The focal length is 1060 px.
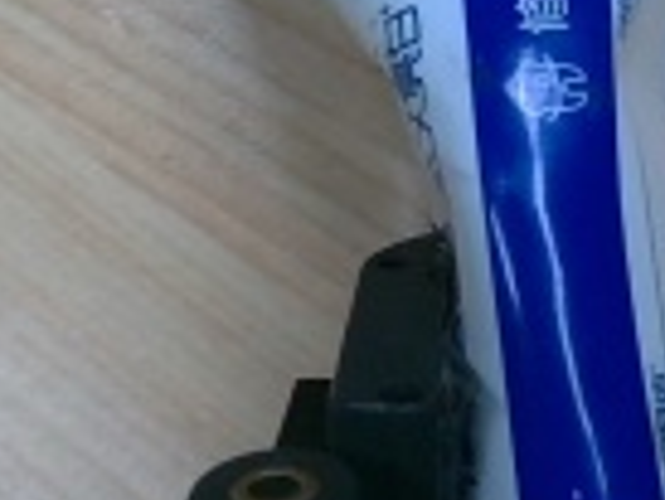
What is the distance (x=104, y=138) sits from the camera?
12.4cm

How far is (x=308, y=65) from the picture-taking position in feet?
0.41

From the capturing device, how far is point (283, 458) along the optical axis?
0.08 m

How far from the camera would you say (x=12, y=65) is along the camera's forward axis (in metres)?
0.12

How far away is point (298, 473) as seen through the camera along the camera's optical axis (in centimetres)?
7.4

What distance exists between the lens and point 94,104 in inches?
4.90

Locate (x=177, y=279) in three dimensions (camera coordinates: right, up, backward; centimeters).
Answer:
(-1.7, -0.3, -12.1)

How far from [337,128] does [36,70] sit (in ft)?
0.11

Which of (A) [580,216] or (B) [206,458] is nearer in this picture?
(A) [580,216]

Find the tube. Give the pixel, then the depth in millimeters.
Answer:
[555,313], 81 millimeters

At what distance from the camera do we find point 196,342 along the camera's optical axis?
0.12m

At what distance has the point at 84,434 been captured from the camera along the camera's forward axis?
0.12m

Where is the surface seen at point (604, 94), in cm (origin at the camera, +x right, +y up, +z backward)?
(2.2, 1.2, -8.2)

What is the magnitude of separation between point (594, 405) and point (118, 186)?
6.4 centimetres

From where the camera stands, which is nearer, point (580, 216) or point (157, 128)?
point (580, 216)
